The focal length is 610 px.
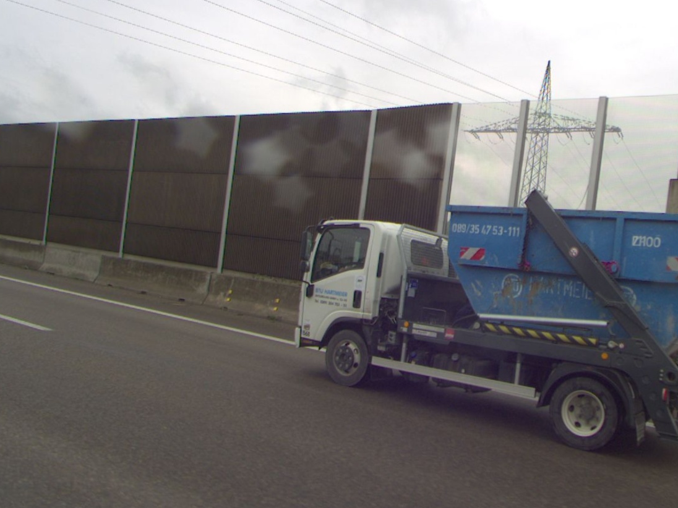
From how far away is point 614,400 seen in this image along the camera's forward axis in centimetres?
587

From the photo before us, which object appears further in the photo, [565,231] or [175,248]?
[175,248]

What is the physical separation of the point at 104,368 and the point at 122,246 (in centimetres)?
1943

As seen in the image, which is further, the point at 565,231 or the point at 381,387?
the point at 381,387

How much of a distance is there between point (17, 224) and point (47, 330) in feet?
80.0

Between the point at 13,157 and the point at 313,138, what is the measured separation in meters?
19.3

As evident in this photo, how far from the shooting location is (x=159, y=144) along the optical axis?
25.0 meters

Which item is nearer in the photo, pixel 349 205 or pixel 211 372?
pixel 211 372

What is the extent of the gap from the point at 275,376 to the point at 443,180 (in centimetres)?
943

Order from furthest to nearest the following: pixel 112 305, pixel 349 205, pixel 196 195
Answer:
pixel 196 195 → pixel 349 205 → pixel 112 305

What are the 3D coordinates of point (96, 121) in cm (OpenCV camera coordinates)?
(-996, -531, 2797)

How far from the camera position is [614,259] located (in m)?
6.14

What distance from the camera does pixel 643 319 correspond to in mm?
5962

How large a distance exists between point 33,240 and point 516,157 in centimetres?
2449

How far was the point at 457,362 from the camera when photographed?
721cm

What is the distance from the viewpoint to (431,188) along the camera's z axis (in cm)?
1643

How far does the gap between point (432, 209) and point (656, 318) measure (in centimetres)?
1068

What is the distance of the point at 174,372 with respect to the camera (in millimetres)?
7872

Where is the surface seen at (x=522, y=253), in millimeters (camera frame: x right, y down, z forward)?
(2133, -10, 6887)

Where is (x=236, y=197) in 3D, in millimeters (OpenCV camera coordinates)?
(-3404, -1844, 21979)

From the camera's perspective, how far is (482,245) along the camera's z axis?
8954 mm

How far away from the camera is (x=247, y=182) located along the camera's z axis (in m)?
21.6

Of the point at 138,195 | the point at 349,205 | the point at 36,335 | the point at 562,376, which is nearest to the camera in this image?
the point at 562,376
